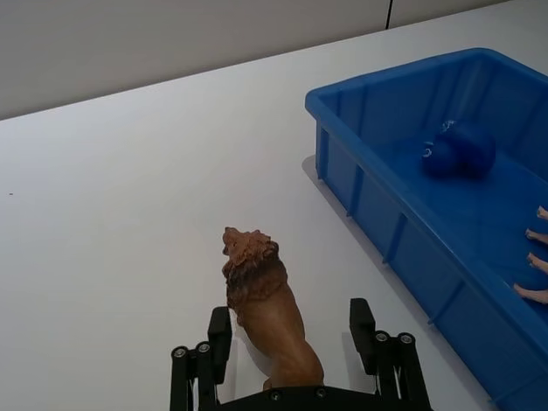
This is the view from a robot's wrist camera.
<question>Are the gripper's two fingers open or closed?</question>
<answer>open</answer>
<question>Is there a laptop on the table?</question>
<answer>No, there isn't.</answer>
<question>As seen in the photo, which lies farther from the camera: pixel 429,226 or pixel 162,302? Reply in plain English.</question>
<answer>Pixel 162,302 is the more distant one.</answer>
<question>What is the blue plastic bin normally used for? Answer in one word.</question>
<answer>storage</answer>
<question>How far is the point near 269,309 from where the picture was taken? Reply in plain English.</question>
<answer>Its depth is about 6.1 inches.</answer>
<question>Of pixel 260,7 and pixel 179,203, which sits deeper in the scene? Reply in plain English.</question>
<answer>Pixel 260,7 is further.</answer>
